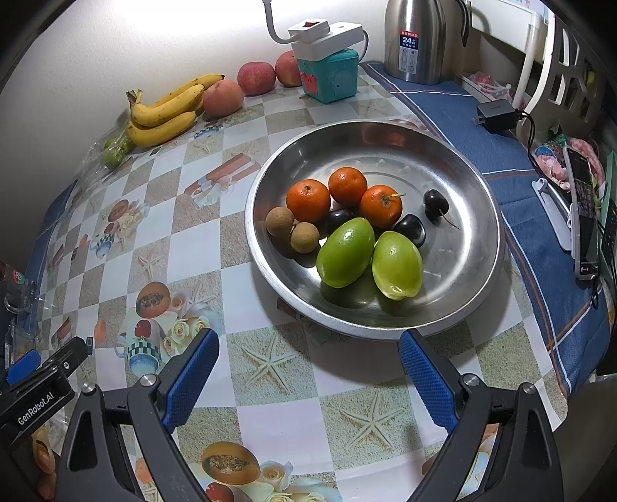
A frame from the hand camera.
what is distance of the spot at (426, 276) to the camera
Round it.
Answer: Roughly 18 cm from the viewpoint.
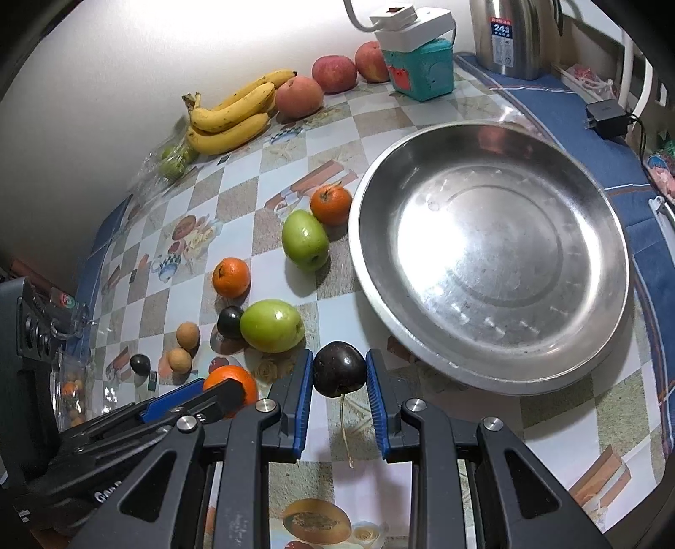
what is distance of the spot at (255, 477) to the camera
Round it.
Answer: Roughly 5 cm from the viewpoint.
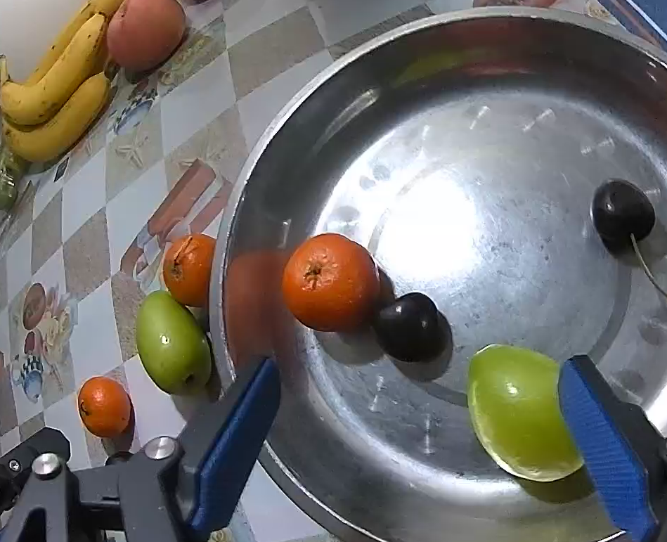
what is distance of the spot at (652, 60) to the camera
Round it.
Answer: Roughly 12 cm from the viewpoint.
